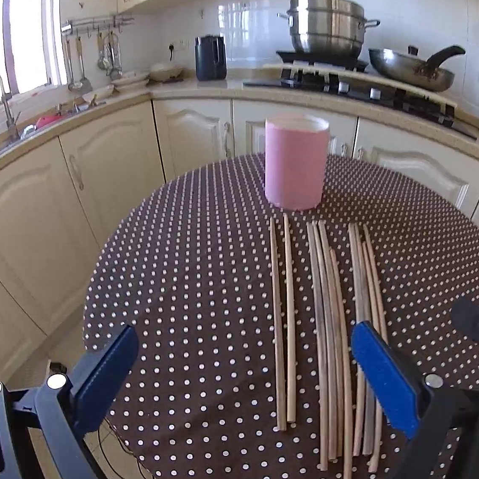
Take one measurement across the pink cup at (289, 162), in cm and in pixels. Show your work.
Physical size: about 7.7 cm
Endpoints: (265, 162), (326, 162)
Size in the image = 326 - 265 = 61 px
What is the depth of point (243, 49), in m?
1.114
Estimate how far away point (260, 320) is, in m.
0.218
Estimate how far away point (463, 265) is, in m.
0.252
